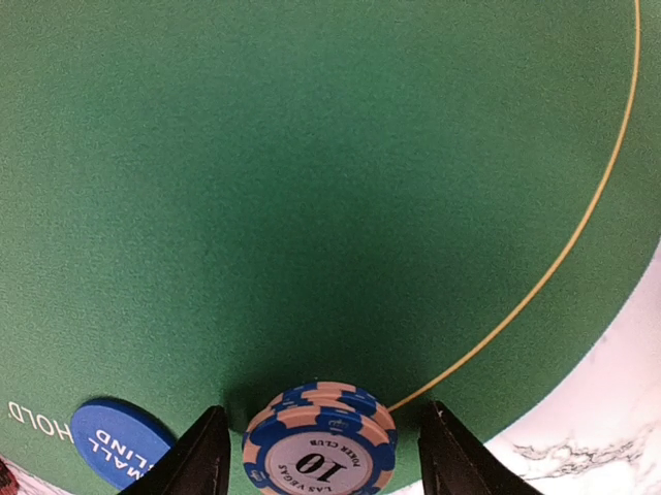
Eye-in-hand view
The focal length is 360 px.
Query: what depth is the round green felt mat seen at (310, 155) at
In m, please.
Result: 0.080 meters.
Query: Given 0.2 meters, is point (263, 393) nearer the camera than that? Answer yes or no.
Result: Yes.
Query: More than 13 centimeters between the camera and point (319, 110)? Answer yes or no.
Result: No.
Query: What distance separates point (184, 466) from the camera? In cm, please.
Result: 6.2 centimeters.
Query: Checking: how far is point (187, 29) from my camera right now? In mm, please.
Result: 73 millimeters.
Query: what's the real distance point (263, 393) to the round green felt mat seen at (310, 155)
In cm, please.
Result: 6.5 centimeters.
